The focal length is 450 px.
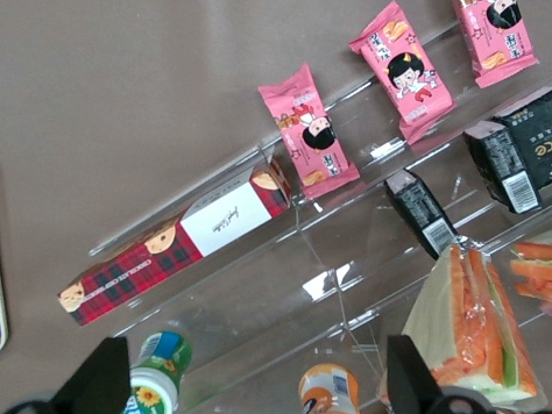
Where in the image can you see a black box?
[545,150]

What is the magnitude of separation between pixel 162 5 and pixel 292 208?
261 millimetres

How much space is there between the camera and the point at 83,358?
0.58 m

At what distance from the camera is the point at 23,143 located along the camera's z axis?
0.52 metres

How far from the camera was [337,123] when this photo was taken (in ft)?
1.59

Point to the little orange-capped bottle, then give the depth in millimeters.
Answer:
[333,409], 338 millimeters

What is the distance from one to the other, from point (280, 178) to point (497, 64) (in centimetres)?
22.8

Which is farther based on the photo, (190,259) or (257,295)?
(257,295)

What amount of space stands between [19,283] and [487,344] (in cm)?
52.5

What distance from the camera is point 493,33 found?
39.4 centimetres

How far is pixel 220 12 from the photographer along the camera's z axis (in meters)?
0.47

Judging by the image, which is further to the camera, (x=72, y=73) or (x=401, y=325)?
(x=401, y=325)

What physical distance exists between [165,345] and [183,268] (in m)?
0.08

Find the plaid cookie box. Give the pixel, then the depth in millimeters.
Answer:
[175,247], 413 millimeters

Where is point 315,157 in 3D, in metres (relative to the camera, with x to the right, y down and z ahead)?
(0.038, -0.048, 0.432)

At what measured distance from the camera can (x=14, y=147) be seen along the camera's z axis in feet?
1.70

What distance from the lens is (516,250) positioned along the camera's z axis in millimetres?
307

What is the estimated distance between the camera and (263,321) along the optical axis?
54.4cm

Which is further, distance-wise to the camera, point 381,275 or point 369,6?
point 381,275

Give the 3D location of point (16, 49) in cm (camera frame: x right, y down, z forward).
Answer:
(-28.5, -17.4, 49.2)
